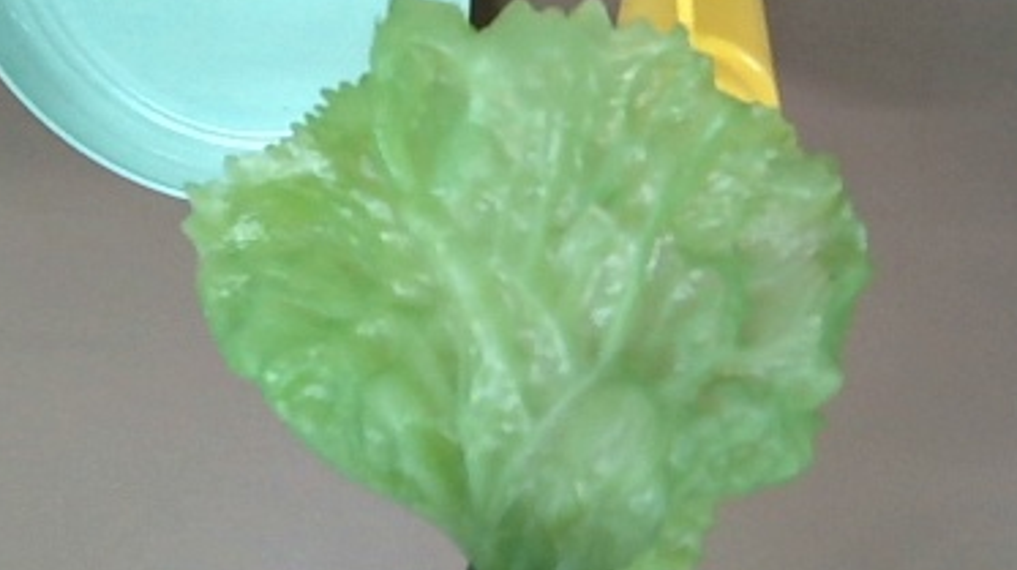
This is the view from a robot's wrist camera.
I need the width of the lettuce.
7.9 cm
